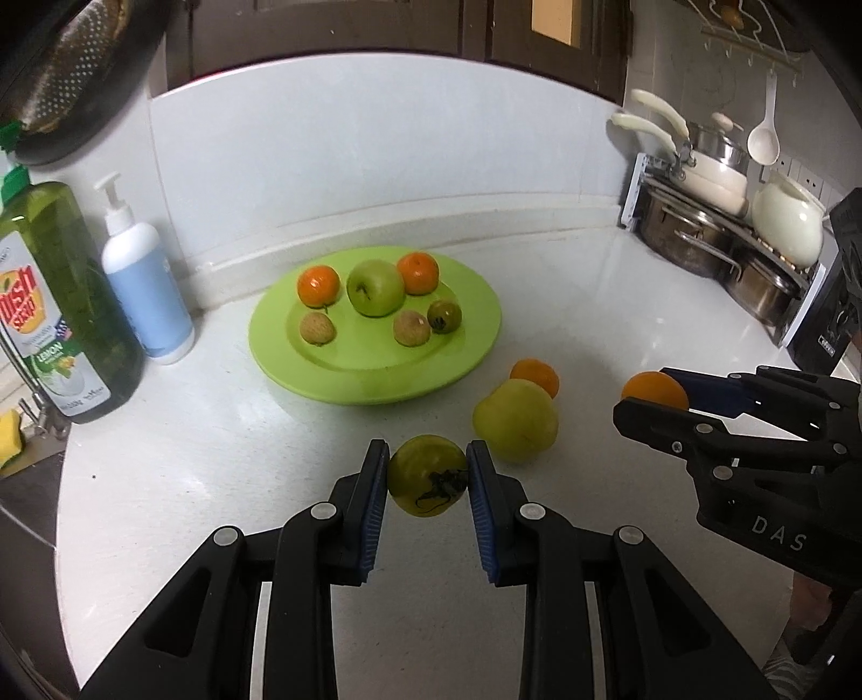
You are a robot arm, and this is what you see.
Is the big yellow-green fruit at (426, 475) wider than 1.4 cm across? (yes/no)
yes
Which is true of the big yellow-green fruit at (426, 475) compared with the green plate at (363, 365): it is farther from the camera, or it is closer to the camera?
closer
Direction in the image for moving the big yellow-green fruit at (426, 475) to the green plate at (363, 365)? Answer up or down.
up
